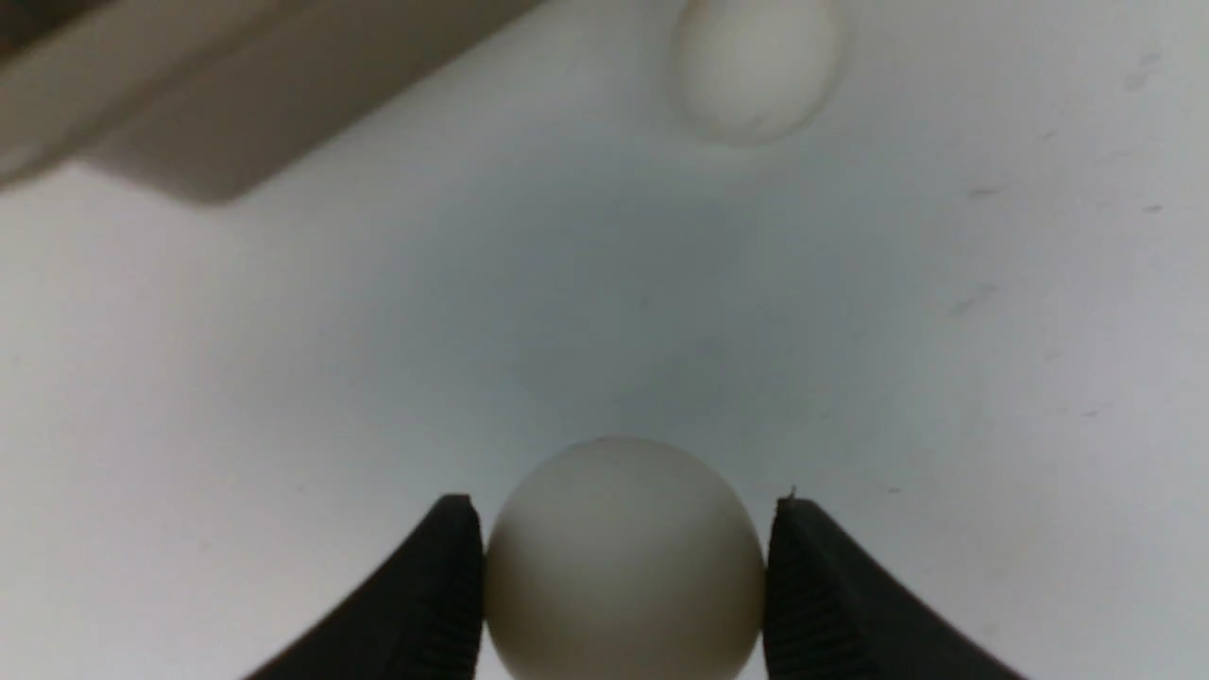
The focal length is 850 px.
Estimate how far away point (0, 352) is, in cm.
20.9
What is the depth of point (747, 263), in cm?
22.1
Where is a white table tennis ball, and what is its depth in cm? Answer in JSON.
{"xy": [623, 598], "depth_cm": 10.2}
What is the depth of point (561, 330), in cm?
21.6
